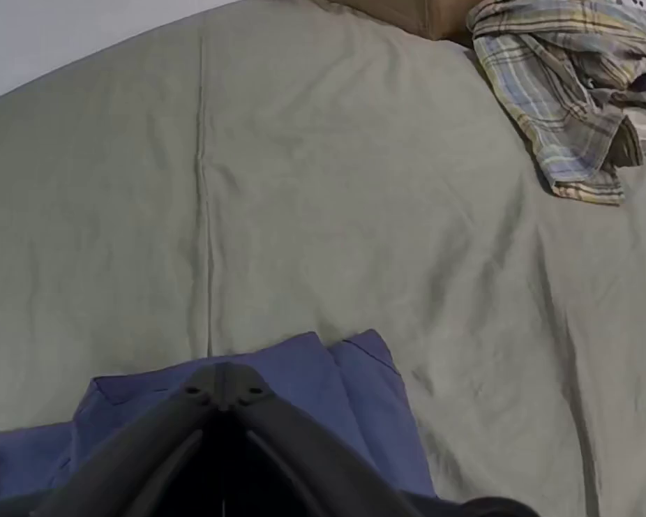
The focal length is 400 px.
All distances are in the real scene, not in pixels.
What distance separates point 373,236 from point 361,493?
26.4 cm

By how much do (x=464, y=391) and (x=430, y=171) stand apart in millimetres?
205

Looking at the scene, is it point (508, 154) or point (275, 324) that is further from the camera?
point (508, 154)

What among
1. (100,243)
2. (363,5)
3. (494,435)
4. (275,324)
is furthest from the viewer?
(363,5)

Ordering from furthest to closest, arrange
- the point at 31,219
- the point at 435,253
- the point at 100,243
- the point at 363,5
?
the point at 363,5 → the point at 31,219 → the point at 100,243 → the point at 435,253

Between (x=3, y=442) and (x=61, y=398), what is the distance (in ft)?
0.193

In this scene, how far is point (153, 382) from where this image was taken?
0.236 m

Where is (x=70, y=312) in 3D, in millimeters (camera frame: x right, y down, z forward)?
(-206, 52, 282)

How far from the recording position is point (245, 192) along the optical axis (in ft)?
1.186

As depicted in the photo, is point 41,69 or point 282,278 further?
point 41,69

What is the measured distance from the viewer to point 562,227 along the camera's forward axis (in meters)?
0.302

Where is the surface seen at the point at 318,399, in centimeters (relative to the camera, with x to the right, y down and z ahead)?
(0.0, 7.9, 21.7)

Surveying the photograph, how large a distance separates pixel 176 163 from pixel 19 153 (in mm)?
329

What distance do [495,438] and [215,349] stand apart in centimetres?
18.8

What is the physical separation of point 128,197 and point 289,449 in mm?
375

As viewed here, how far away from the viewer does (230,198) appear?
1.176 ft

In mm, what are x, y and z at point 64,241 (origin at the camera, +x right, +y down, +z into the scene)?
(-258, -12, 340)

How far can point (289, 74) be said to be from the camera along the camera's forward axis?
51.9 cm

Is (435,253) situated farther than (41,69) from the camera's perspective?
No

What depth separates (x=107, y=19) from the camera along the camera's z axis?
2.499 feet

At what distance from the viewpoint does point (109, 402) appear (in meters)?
0.224

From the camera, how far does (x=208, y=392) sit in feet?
0.295

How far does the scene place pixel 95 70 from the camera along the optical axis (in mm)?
682
